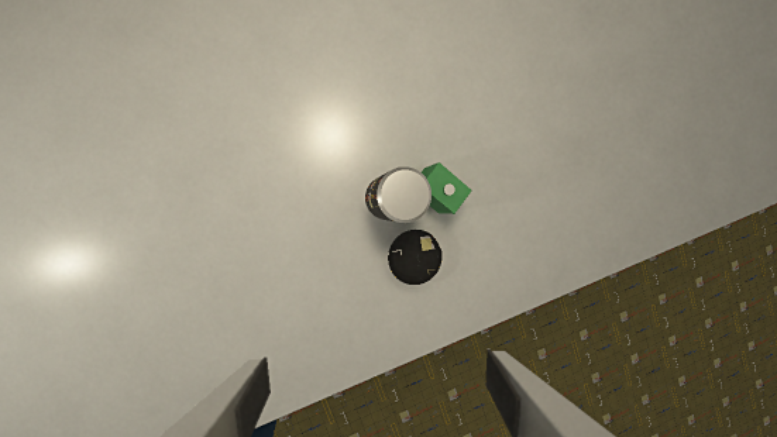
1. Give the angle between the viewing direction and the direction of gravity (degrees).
11
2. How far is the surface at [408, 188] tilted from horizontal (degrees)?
0
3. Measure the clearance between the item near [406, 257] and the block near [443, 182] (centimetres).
4
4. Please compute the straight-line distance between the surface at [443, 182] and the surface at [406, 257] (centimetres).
13
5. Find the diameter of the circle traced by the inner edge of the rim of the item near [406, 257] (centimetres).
8
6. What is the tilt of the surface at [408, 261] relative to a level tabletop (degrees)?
0
